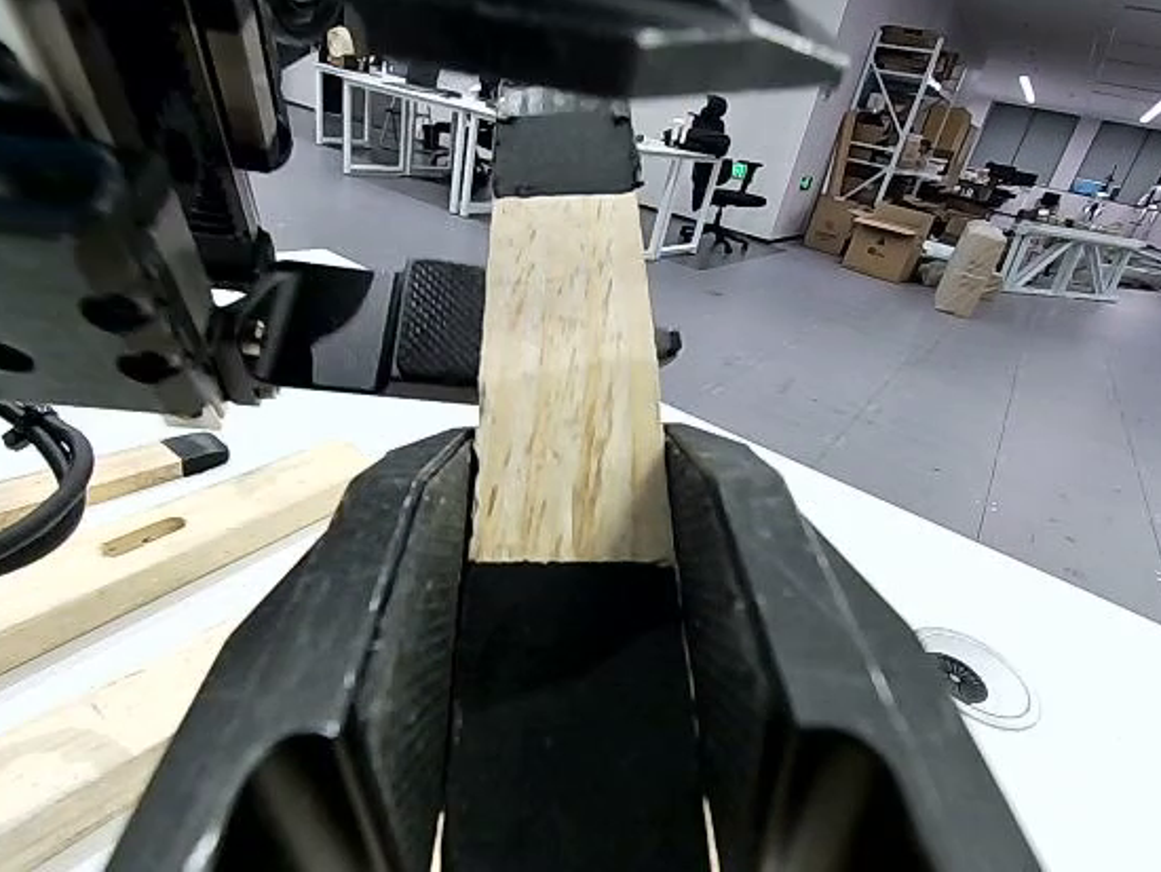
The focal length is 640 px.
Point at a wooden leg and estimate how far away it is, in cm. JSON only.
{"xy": [571, 364], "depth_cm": 9.9}
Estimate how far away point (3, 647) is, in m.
0.213
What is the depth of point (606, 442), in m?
0.092
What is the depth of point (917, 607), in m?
0.349
